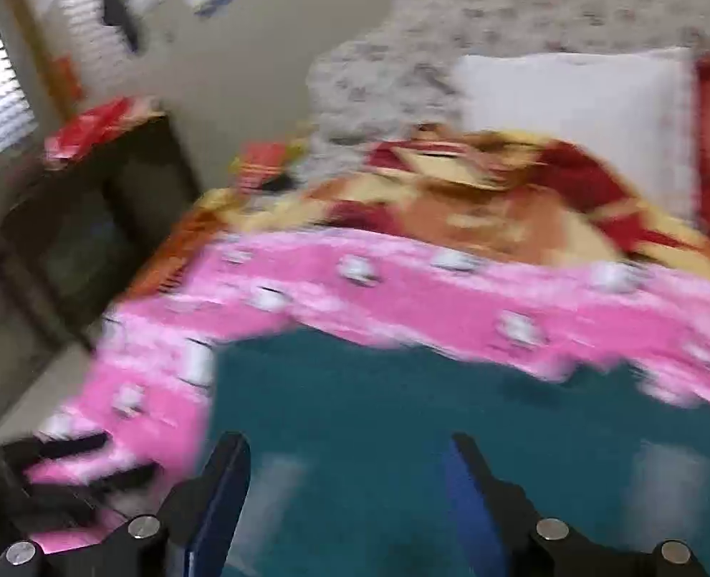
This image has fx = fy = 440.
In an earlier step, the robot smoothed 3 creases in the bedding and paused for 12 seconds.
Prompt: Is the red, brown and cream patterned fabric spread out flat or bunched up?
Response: The patterned fabric is bunched up.

Prompt: Straight-line distance, the point at x=107, y=297 to the spot at x=390, y=407? Answer in centimetres. Just the number.
Response: 239.5

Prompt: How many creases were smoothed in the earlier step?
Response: The robot smoothed 3 creases in the earlier step.

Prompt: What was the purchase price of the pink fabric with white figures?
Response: The photo cannot reveal its price.

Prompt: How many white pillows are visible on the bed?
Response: There is one white pillow visible on the bed.

